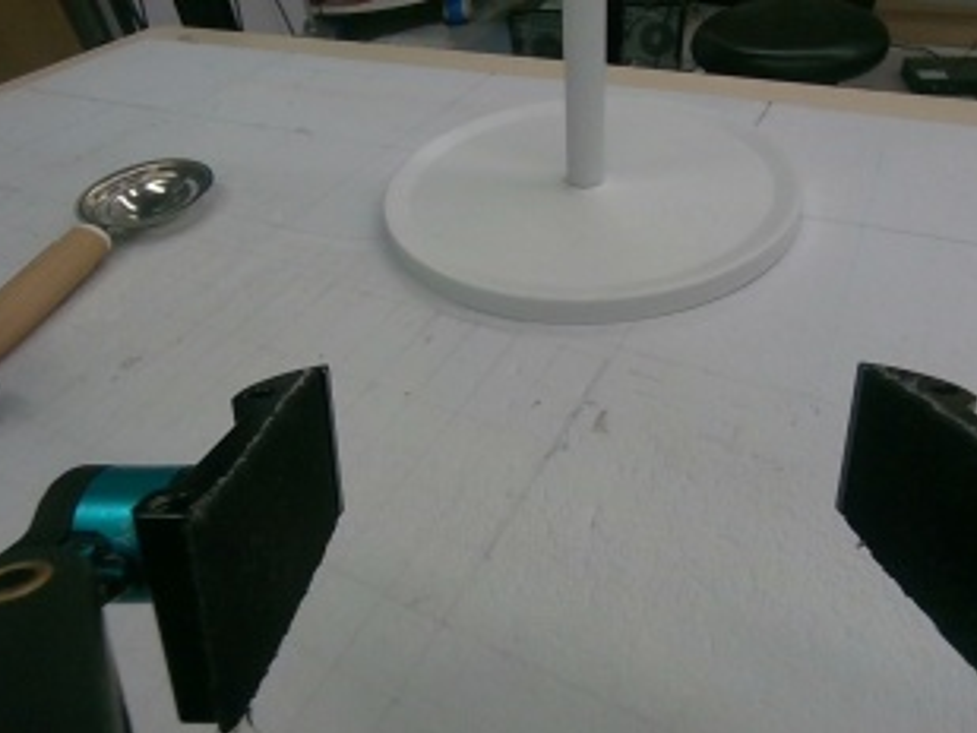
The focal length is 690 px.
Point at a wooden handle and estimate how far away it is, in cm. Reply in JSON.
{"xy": [52, 276], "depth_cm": 31.5}
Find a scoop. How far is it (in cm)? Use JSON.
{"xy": [147, 191], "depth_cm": 38.7}
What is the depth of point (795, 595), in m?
0.186
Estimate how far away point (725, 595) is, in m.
0.188
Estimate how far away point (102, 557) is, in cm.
6.8
